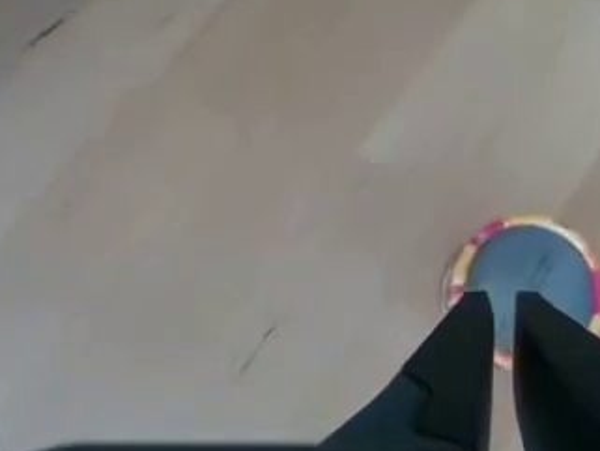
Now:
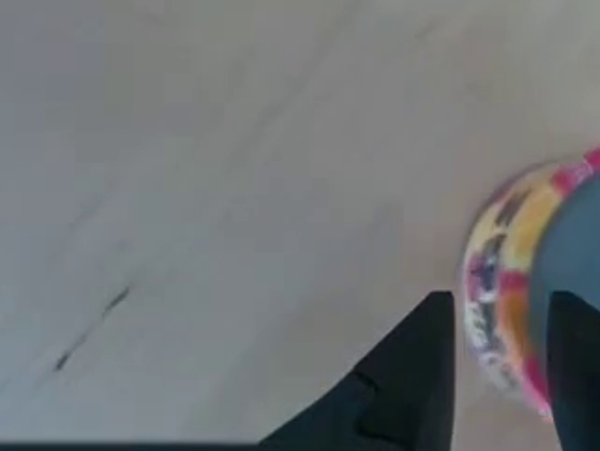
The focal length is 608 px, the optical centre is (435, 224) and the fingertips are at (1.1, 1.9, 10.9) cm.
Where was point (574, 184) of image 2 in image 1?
[480, 242]
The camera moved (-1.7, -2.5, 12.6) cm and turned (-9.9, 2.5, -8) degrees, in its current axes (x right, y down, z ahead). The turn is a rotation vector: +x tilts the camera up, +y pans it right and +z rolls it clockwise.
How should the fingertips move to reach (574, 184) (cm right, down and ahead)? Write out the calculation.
Match in image 1: (480, 242)
Lens distortion: small
Without the rotation = (480, 242) rotated by (9.9, -2.5, 8) degrees = (458, 141)
Parallax in x = 458 - 574 = -116 px
Pixels from centre = 458 - 435 = 23 px
Depth = (focal length * move right - pixels from centre * move ahead) / parallax = (608 * (-1.7) - 23 * 12.6) / (-116) = (-1033.6 - 289.8) / (-116) = -1323.4 / (-116) = 11.4 cm
Right of the camera = (x - centre x) * depth / focal length = (574 - 435) * 11.4 / 608 = 2.6 cm
Down from the camera = (y - centre y) * depth / focal length = (184 - 224) * 11.4 / 608 = -0.8 cm
From the fingertips = (right, down, depth) - fingertips = (2.6, -0.8, 11.4) - (1.1, 1.9, 10.9) = (1.5, -2.7, 0.5) cm
Between the fingers? no
